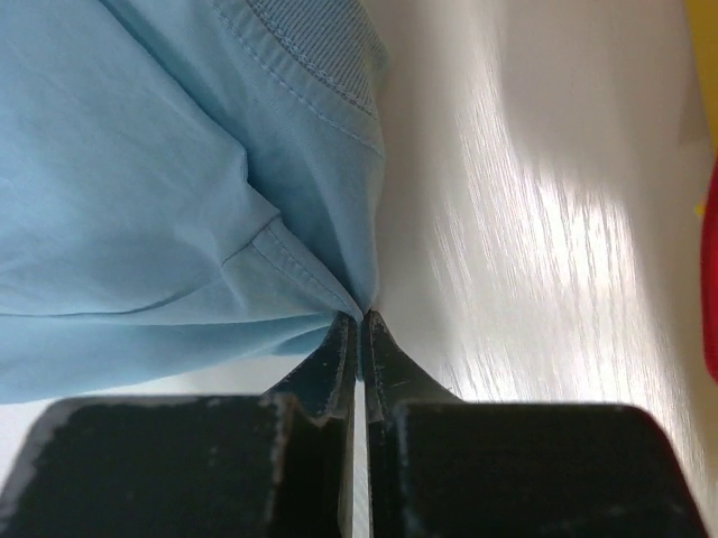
Between pixel (75, 518) and the blue cloth located at (168, 191), the one more in the foreground is pixel (75, 518).
The distance from the camera to pixel (101, 388) exceeds that to pixel (137, 289) by 2.4 centimetres.
The estimated depth of pixel (244, 453) from the camera is 3.1 centimetres.
The depth of pixel (683, 194) is 12.4 centimetres.
Looking through the camera, pixel (336, 352) is about 10.3 centimetres away.
Relative to the camera, pixel (466, 155) sits at a depth of 13.0 centimetres.
